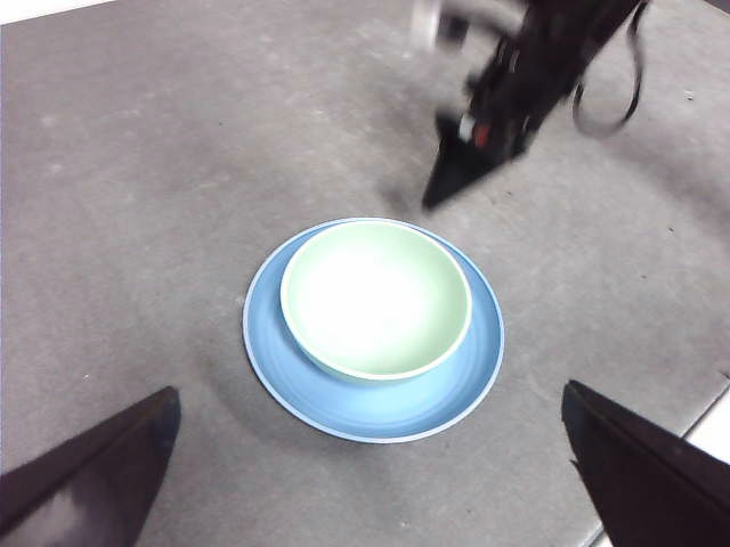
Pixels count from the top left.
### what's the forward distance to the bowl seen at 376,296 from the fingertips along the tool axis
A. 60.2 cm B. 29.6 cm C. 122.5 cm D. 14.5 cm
B

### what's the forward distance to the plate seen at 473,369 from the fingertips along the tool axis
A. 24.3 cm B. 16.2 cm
A

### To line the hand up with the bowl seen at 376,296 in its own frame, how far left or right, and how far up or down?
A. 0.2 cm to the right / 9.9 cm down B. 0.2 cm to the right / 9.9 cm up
A

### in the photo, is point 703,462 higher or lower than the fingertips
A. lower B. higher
A

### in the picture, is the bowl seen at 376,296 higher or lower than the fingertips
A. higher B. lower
A

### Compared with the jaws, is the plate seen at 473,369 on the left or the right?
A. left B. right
B

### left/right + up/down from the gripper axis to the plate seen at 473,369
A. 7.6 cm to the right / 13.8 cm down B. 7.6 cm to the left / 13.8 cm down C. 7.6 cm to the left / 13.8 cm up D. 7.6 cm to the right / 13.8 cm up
A

